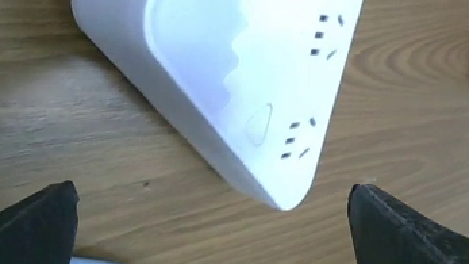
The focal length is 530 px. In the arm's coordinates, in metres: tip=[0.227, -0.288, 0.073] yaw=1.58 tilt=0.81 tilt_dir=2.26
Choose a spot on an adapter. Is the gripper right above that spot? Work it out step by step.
Adapter: at (225, 4)
Where the gripper would land: (109, 129)
Offset right in the picture ≈ 0.016 m
Offset up in the picture ≈ 0.049 m
Picture right, in the arm's axes = (cos(yaw), sin(yaw)) = (cos(1.58), sin(1.58)) = (-0.009, 1.000)
Picture up, in the arm's axes = (-sin(yaw), cos(yaw)) = (-1.000, -0.009)
Move = offset right × picture right + offset up × picture up = 0.016 × (-0.009, 1.000) + 0.049 × (-1.000, -0.009) = (-0.049, 0.016) m
New position = tip + move = (0.227, -0.288) + (-0.049, 0.016) = (0.178, -0.272) m
Distance to move = √((-0.049)² + 0.016²) = 0.052 m
Lined up (within 0.02 m)? 0.052 ≥ 0.02, so no
